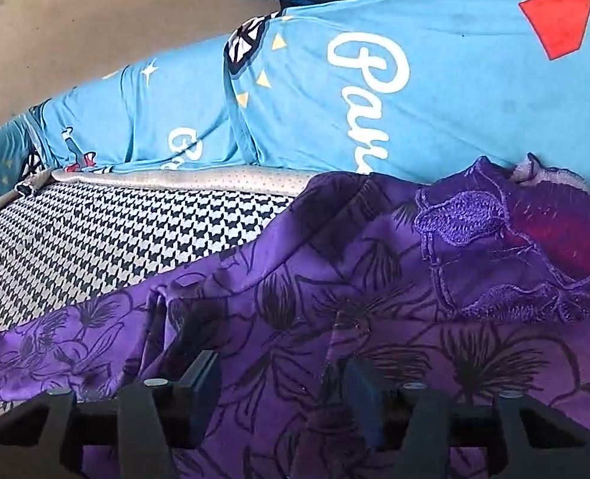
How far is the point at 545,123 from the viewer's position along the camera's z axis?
0.290 m

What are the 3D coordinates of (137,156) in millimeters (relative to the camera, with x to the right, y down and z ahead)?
(-253, -136, 677)

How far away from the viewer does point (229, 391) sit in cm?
24.3

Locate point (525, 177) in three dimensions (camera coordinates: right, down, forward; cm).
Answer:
(16.5, -4.6, 28.5)

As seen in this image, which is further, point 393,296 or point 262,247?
point 262,247

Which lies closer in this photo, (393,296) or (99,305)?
(393,296)

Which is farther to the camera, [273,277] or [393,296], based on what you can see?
[273,277]

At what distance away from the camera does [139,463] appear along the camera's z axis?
0.060 meters

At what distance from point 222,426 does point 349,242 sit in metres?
0.140

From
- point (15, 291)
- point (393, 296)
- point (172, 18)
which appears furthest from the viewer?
point (172, 18)

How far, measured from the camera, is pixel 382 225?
289 mm

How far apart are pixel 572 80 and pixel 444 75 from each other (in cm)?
10.7

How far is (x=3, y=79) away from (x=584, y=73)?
1.887 m

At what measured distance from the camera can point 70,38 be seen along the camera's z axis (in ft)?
5.179

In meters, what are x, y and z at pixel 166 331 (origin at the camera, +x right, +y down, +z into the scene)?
(-0.080, 0.057, 0.268)

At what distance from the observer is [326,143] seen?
0.428 meters

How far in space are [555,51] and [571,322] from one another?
0.210 metres

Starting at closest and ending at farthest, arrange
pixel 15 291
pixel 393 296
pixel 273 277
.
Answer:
pixel 393 296
pixel 273 277
pixel 15 291

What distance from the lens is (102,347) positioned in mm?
317

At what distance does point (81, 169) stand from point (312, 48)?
23.12 inches

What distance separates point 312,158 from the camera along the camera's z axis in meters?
0.445

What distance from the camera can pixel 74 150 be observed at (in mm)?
820

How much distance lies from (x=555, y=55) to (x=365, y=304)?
234 mm
